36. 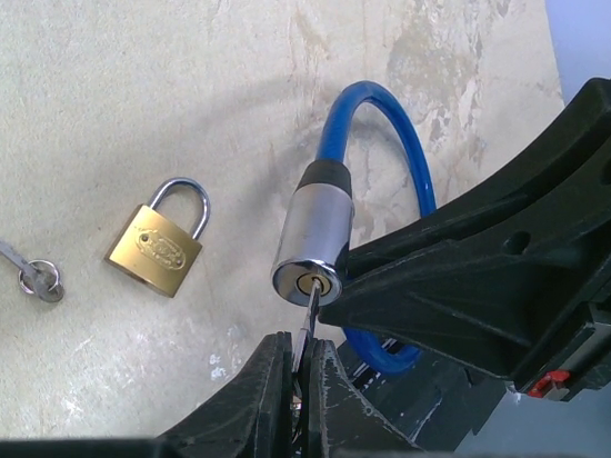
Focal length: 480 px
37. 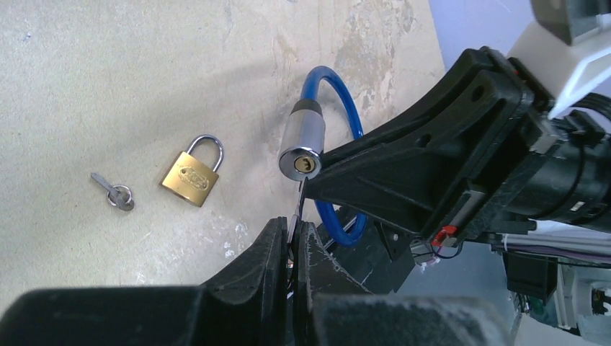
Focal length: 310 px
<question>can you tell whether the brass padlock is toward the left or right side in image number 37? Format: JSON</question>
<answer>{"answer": "left"}</answer>
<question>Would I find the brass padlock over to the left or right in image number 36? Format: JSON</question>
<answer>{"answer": "left"}</answer>
